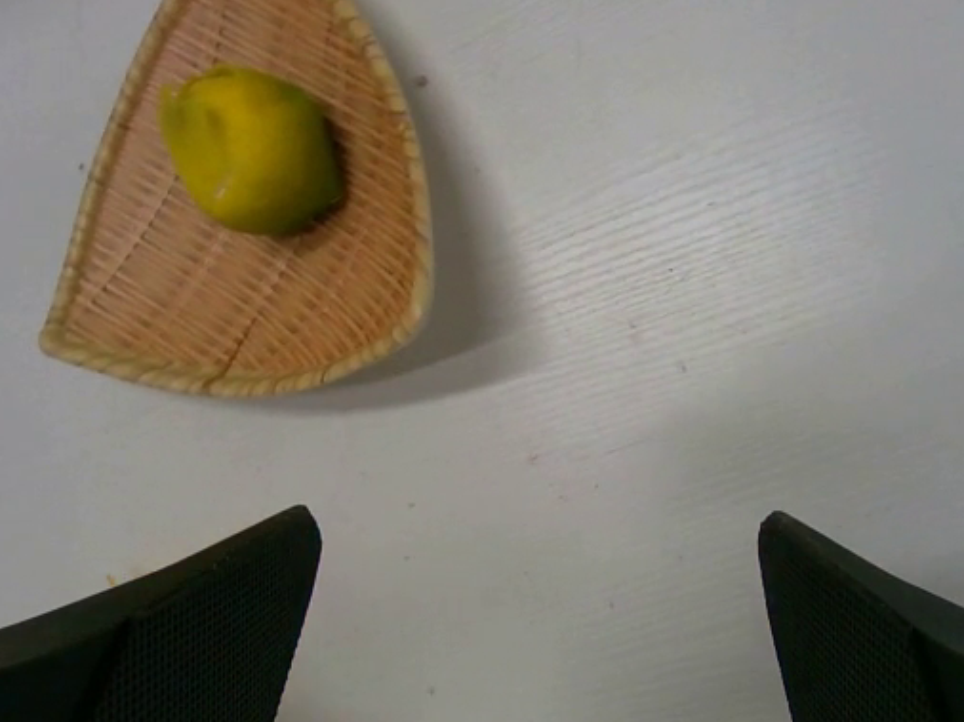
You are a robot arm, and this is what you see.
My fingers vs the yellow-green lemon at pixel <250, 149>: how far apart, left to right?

12.3 cm to the left

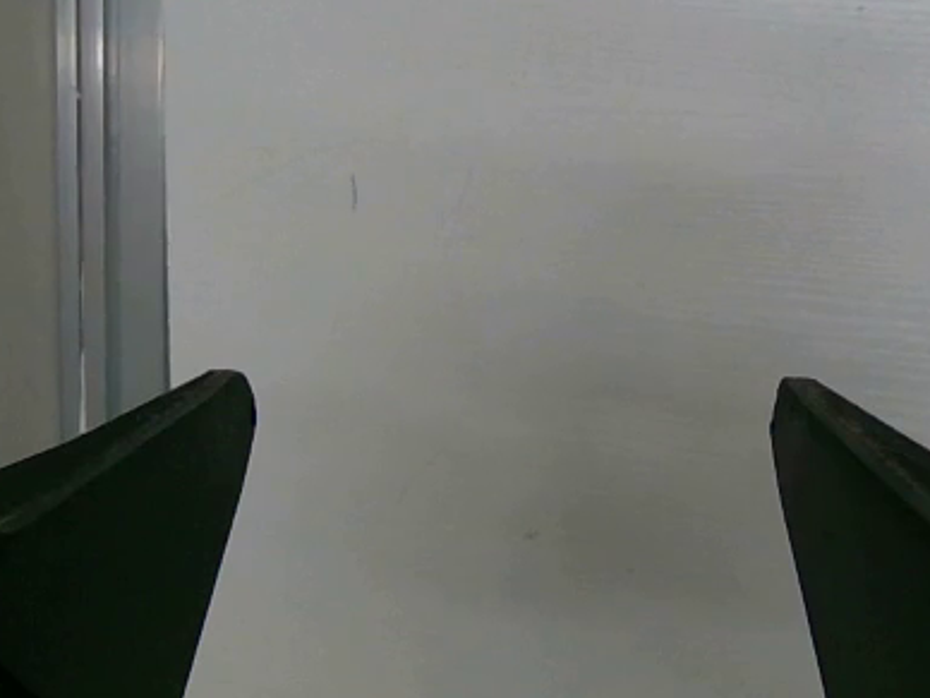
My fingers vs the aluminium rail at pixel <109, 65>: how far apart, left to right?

17.7 cm to the left

